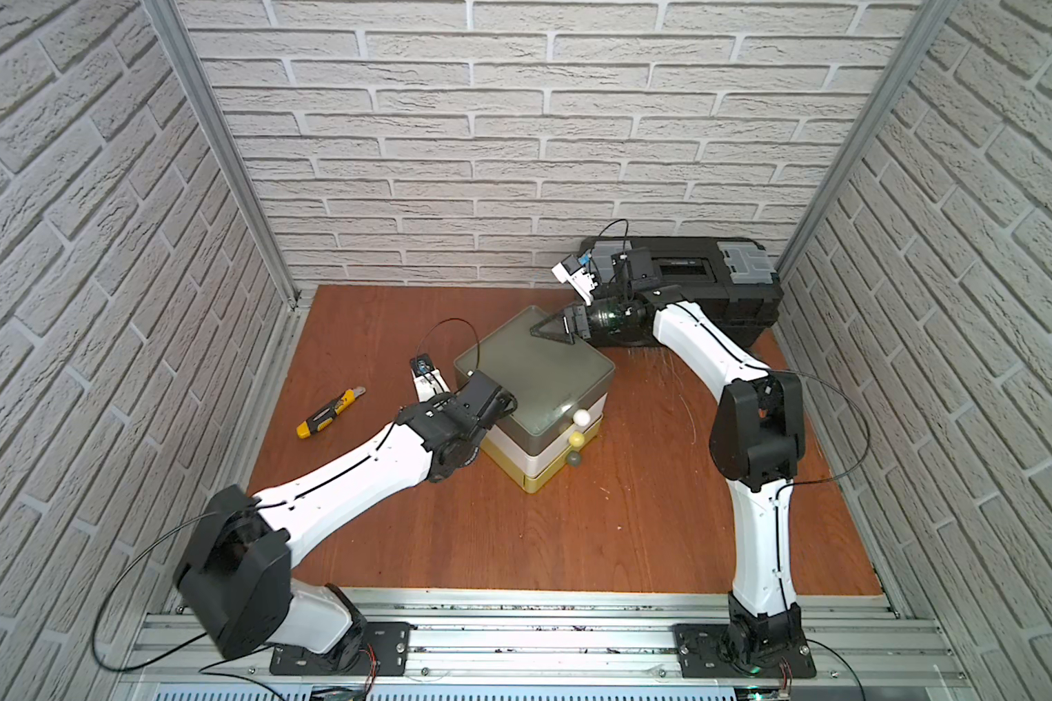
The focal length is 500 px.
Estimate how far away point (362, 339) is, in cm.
114.9
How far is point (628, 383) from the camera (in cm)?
107.3
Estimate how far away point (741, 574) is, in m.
0.666
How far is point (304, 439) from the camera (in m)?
0.977
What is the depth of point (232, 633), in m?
0.416
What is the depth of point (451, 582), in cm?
83.6
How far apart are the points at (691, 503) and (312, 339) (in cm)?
86.7
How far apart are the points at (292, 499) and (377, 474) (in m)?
0.085
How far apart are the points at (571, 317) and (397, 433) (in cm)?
37.0
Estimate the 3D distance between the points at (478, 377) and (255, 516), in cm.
30.0
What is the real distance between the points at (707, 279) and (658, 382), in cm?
23.6
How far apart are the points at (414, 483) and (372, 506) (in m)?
0.055
